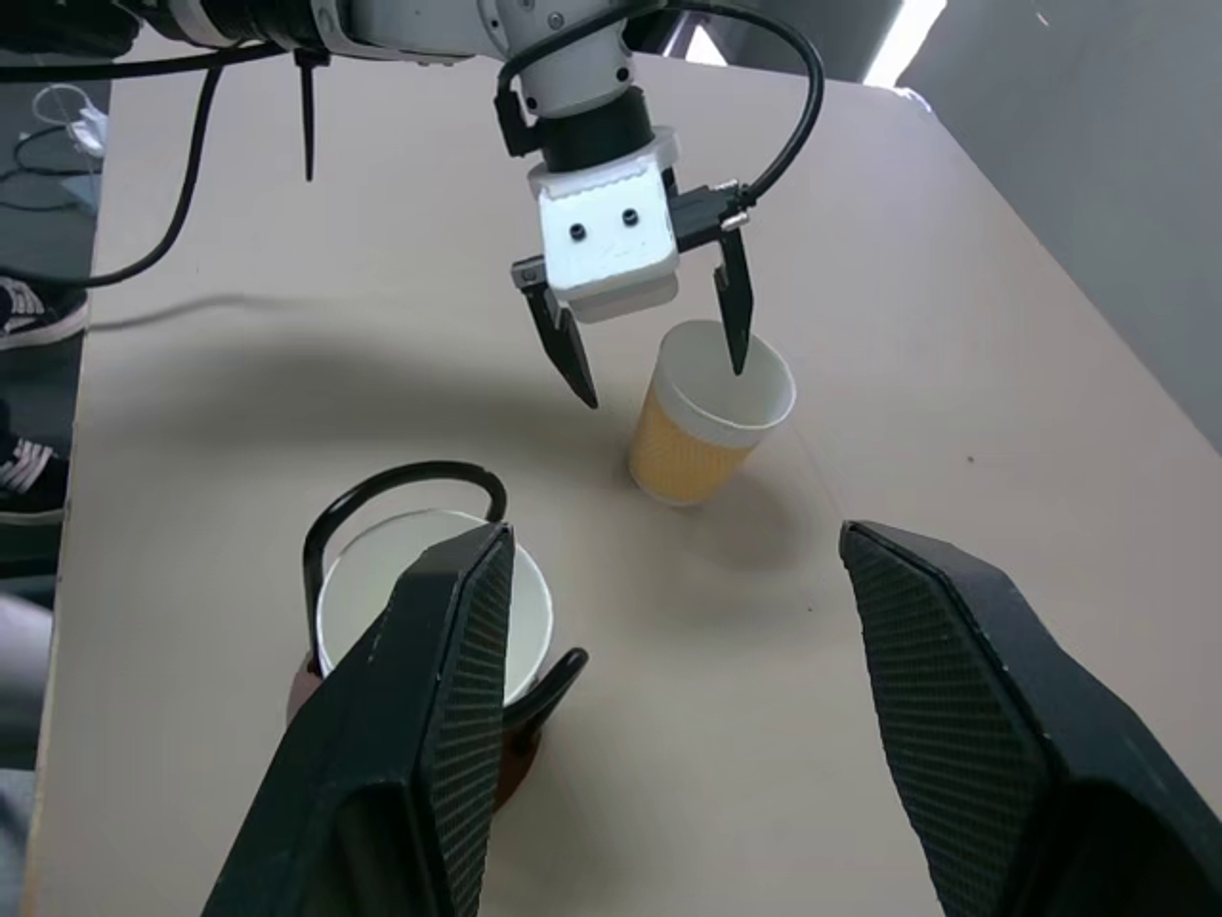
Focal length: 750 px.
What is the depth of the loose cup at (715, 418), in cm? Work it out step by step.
Real size ≈ 6.3 cm
Edges: (646, 398), (769, 435)
Apparent size = sqrt((769 - 646)^2 + (435 - 398)^2) = 128 px
Depth = focal length * real size / apparent size = 750 * 6.3 / 128 = 36.9 cm
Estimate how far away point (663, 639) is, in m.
0.367
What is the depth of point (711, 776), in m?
0.333
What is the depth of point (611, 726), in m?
0.334
